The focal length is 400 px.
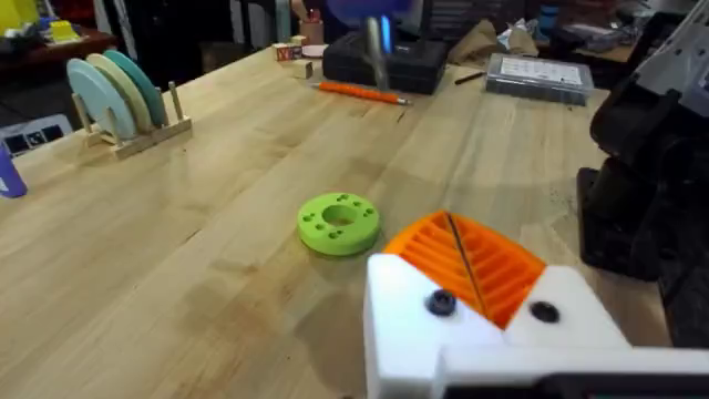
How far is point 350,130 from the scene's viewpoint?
642 millimetres

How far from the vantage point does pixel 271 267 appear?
1.286 ft

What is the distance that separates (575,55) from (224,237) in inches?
56.26

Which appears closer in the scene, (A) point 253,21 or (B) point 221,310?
(B) point 221,310

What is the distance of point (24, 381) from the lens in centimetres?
29.2

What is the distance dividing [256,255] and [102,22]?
9.194ft

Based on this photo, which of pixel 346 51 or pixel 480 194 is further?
pixel 346 51

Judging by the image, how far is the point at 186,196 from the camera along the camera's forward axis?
48.1cm

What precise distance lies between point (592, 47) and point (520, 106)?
0.89m

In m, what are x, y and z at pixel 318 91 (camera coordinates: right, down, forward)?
(-0.063, -0.214, 0.770)

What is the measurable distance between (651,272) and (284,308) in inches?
13.86

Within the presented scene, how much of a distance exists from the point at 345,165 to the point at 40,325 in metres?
0.36

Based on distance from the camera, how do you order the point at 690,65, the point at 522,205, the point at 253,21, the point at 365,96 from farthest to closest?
the point at 253,21 → the point at 365,96 → the point at 522,205 → the point at 690,65

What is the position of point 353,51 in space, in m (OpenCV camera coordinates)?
(0.005, -0.298, 0.793)

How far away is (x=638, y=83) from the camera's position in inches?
14.59

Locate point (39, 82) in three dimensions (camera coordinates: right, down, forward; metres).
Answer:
(-1.728, -0.669, 2.231)

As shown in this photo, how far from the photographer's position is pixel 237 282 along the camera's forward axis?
376 millimetres

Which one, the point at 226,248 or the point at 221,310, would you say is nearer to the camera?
the point at 221,310

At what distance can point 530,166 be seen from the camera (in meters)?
0.57

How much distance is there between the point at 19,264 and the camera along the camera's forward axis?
15.14 inches

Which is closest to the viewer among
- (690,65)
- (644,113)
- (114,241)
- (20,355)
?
(20,355)

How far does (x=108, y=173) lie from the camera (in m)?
0.52

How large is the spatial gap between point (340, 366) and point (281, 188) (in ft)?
0.82
